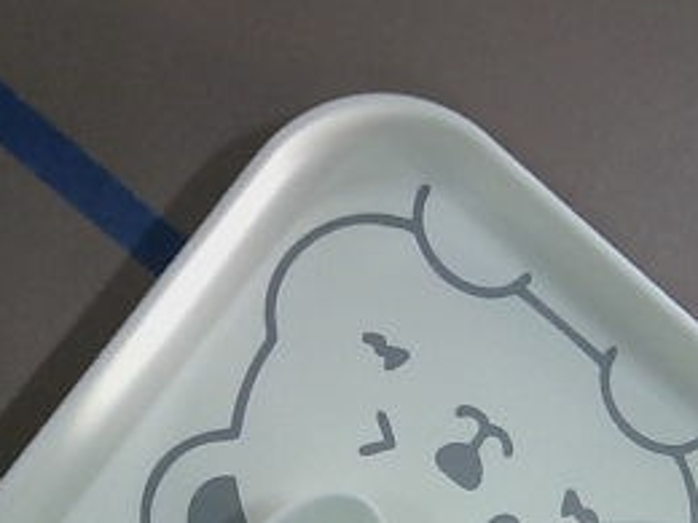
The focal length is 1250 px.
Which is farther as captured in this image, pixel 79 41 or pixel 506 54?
pixel 506 54

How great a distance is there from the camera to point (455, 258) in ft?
0.88

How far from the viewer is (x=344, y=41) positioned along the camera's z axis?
26.9 cm

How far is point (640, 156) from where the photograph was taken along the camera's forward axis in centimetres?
28.7

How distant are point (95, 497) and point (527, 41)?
13.6cm

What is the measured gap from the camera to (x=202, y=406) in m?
0.25

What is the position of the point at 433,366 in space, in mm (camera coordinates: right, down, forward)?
(18, 22, 264)

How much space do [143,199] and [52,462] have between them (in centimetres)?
5.6

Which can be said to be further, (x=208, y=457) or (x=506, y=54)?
(x=506, y=54)

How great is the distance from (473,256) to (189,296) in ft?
0.21

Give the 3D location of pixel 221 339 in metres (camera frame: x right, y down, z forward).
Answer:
(-0.026, 0.016, 0.251)

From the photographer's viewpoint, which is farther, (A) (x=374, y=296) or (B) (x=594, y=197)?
(B) (x=594, y=197)

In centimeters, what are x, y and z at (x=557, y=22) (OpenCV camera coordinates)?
(4.5, -5.2, 28.5)

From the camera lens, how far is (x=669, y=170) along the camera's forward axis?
0.29 metres

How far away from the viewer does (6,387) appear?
0.24m

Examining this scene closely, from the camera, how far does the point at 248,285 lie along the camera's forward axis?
0.832 feet

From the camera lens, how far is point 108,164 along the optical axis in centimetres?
25.1

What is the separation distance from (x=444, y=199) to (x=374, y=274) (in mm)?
22

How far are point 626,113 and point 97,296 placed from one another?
12.5cm

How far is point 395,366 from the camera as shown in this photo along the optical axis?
26.1 centimetres

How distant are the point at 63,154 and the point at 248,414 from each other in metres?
0.06
